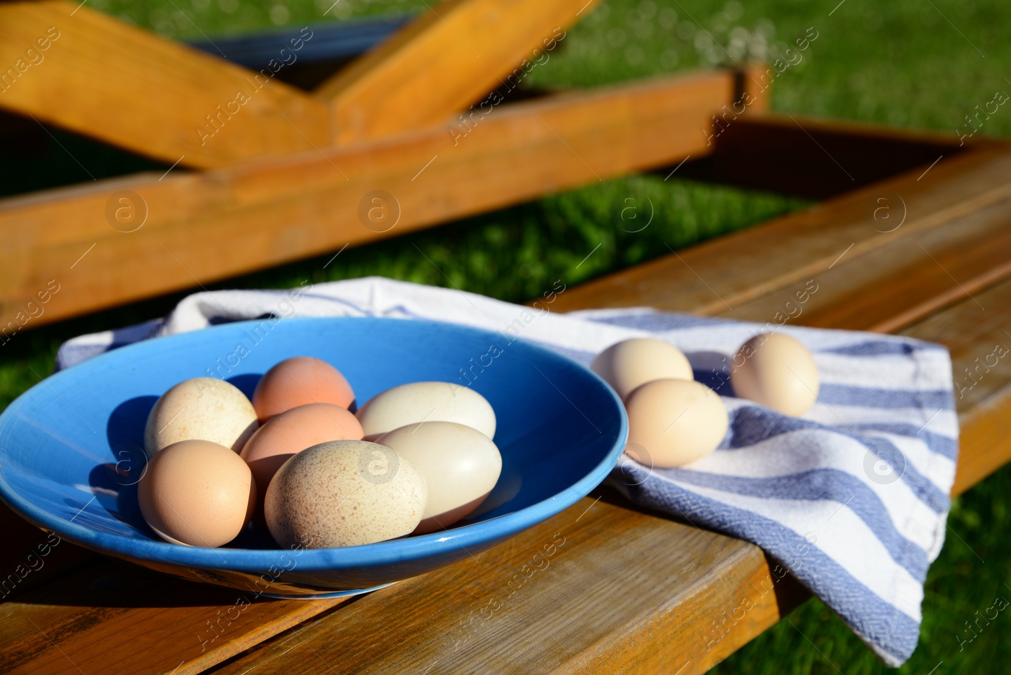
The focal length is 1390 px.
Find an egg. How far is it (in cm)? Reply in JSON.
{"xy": [345, 495], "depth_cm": 47.1}
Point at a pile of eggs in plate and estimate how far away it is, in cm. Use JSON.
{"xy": [313, 460], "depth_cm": 48.0}
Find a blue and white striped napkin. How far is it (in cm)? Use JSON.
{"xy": [766, 460], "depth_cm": 60.7}
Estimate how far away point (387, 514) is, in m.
0.473
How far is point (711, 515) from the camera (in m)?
0.557
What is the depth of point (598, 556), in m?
0.540
